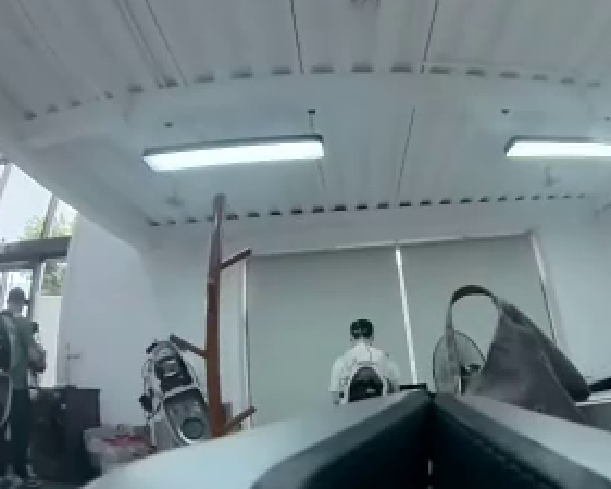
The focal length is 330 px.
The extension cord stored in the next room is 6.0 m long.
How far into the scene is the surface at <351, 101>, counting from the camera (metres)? 2.00
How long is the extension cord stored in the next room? The extension cord is 6.0 m long.
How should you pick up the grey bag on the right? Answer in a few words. Lift it by its handle.
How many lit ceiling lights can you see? You can see two lit ceiling lights.
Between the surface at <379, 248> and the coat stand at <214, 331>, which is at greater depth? surface at <379, 248>
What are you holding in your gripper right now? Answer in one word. Nothing
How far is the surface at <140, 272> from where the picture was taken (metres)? 4.03
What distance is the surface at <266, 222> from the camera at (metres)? 3.99
